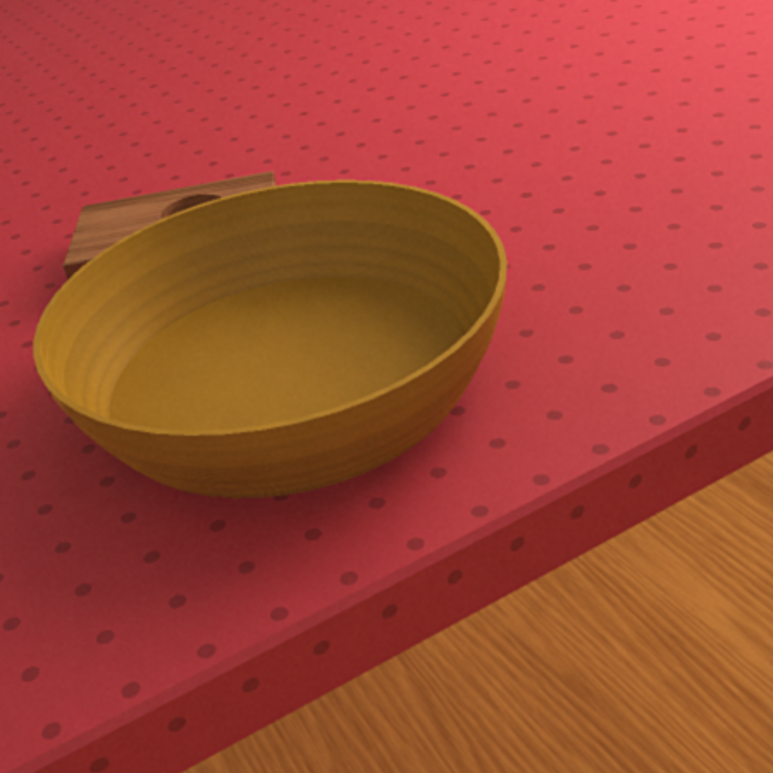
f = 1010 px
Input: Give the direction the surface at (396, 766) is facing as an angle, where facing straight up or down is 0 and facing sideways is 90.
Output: 0°
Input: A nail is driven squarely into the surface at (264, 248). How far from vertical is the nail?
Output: 65°
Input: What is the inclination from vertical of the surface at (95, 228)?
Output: 90°
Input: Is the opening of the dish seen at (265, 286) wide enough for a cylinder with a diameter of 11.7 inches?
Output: no
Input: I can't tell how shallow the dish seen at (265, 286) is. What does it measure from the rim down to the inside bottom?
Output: 1.3 inches
